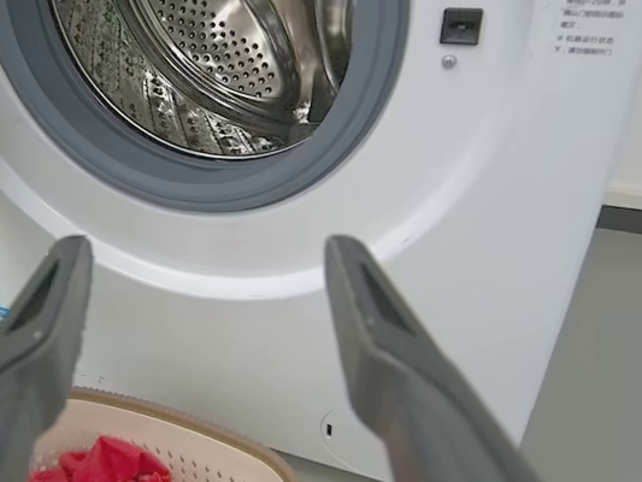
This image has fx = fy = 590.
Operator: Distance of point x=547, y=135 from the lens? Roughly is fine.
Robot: approximately 391 mm
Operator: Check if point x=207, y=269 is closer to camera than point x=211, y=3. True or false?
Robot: true
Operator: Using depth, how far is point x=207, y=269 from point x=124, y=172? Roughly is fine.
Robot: approximately 116 mm
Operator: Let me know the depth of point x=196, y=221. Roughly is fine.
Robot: approximately 513 mm
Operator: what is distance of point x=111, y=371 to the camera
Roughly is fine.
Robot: approximately 644 mm
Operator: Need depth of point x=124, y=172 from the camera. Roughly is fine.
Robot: approximately 508 mm
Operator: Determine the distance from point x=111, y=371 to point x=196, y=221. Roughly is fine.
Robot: approximately 247 mm
